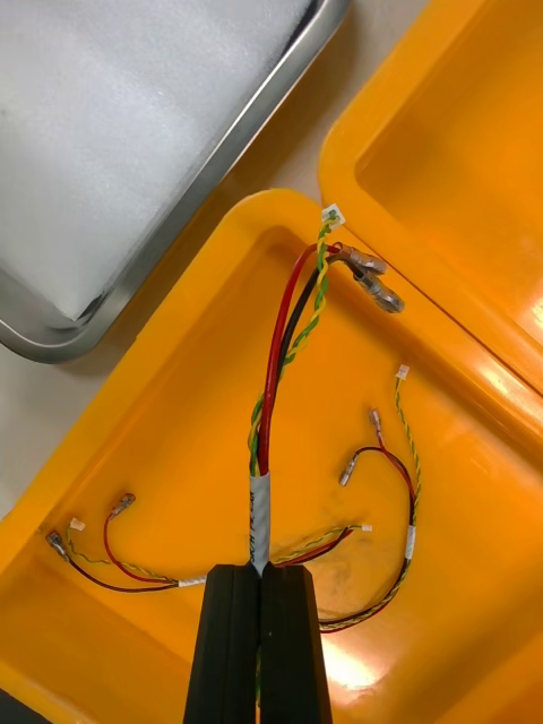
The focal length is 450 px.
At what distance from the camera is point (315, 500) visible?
281 millimetres

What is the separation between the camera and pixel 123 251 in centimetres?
24.9

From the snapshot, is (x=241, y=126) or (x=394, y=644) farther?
(x=394, y=644)

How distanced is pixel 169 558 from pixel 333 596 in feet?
0.37

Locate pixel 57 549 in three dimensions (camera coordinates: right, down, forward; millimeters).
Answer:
(-135, 124, 293)

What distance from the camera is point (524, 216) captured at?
0.24 meters

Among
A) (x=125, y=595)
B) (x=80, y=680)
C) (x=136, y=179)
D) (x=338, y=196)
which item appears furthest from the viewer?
(x=125, y=595)

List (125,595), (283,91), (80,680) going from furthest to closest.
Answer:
1. (125,595)
2. (80,680)
3. (283,91)

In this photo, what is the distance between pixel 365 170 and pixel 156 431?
19.3 cm

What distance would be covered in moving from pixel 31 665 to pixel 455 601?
265 millimetres

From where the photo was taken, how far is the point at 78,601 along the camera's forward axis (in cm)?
29.8

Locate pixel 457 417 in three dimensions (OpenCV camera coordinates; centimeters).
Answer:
(11.7, 3.4, 26.6)

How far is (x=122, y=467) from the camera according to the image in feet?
0.93

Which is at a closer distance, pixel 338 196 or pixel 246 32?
pixel 338 196

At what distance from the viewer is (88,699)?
258 mm

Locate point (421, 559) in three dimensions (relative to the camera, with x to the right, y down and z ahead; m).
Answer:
(0.104, 0.129, 0.288)

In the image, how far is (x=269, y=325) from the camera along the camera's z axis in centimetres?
25.9

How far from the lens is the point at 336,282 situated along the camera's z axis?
0.790 ft

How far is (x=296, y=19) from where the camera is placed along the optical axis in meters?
0.22

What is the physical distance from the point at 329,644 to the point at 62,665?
17.2cm

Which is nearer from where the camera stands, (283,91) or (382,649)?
(283,91)

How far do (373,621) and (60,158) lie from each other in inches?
13.65

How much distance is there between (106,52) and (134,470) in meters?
0.23
